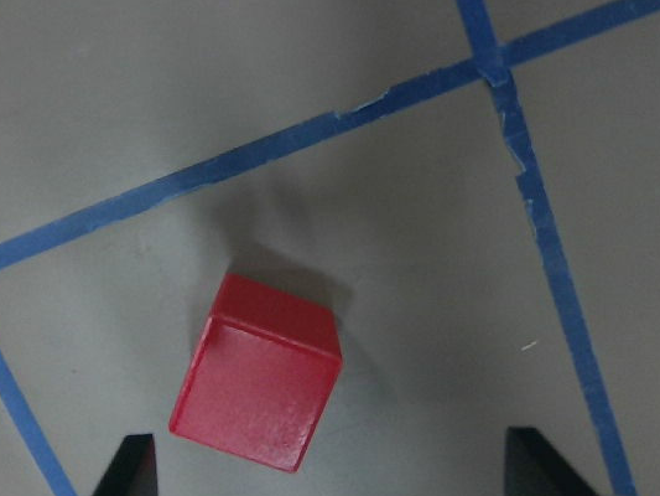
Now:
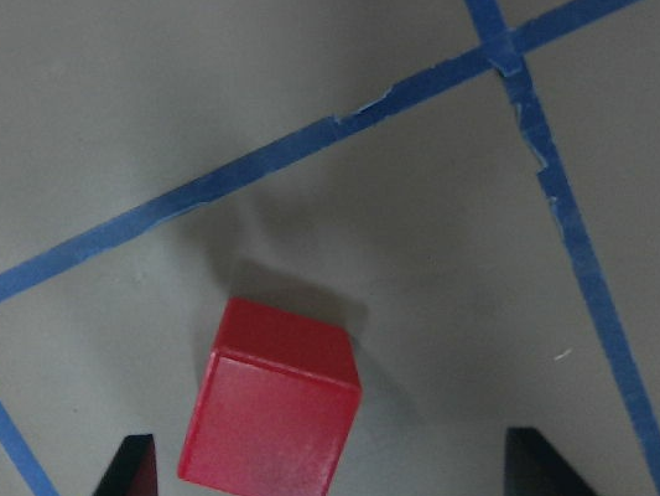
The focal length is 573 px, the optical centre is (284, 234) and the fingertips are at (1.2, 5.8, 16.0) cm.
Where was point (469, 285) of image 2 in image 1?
[448, 276]
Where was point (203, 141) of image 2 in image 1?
[212, 127]
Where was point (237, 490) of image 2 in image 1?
[222, 446]
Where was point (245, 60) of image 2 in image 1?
[257, 55]
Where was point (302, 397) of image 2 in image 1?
[288, 364]
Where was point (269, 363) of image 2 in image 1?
[260, 331]
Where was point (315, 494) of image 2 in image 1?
[293, 453]
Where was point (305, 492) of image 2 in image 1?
[284, 452]
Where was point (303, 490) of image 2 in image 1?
[283, 449]
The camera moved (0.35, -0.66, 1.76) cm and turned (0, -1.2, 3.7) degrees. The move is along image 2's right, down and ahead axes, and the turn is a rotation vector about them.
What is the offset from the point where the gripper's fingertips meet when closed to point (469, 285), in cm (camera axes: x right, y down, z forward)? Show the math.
Match in image 1: (448, 276)
Lens distortion: small
Corrected for the turn = (448, 276) rotated by (0, 1.2, -3.7) degrees = (463, 265)
Parallax in y = 265 - 285 = -20 px
Pixels from centre = 265 - 234 = 31 px
Depth = (focal length × move down - pixels from centre × move ahead) / parallax = (573 × (-0.66) - 31 × 1.76) / (-20) = (-378.18 - 54.56) / (-20) = -432.74 / (-20) = 21.6 cm
Right of the camera = (x - centre x) × depth / focal length = (469 - 284) × 21.6 / 573 = 7.0 cm
Down from the camera = (y - centre y) × depth / focal length = (285 - 234) × 21.6 / 573 = 1.9 cm
Offset = (right, down, depth) - fingertips = (7.0, 1.9, 21.6) - (1.2, 5.8, 16.0) = (5.8, -3.9, 5.6) cm
Between the fingers? no
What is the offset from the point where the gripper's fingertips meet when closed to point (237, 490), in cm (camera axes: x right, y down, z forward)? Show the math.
Match in image 1: (222, 446)
Lens distortion: small
Corrected for the turn = (222, 446) rotated by (0, 1.2, -3.7) degrees = (248, 449)
Parallax in y = 449 - 490 = -41 px
Pixels from centre = 449 - 234 = 215 px
Depth = (focal length × move down - pixels from centre × move ahead) / parallax = (573 × (-0.66) - 215 × 1.76) / (-41) = (-378.18 - 378.4) / (-41) = -756.58 / (-41) = 18.5 cm
Right of the camera = (x - centre x) × depth / focal length = (237 - 284) × 18.5 / 573 = -1.5 cm
Down from the camera = (y - centre y) × depth / focal length = (490 - 234) × 18.5 / 573 = 8.3 cm
Offset = (right, down, depth) - fingertips = (-1.5, 8.3, 18.5) - (1.2, 5.8, 16.0) = (-2.7, 2.5, 2.5) cm
Between the fingers? no
